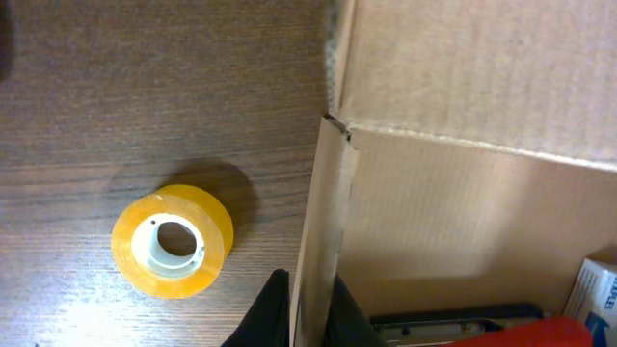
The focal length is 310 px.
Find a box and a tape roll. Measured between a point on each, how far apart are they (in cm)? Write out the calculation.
Box: pixel (461, 207), depth: about 15.8 cm
Tape roll: pixel (170, 276), depth: about 15.5 cm
Offset in the image plane: about 15.0 cm
Depth offset = 15.8 - 15.5 = 0.3 cm
Distance = sqrt(offset in the image plane^2 + depth offset^2) = sqrt(15.0^2 + 0.3^2) = 15.0 cm
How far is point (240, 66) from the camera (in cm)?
15.2
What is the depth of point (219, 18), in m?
0.148
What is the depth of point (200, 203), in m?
0.149
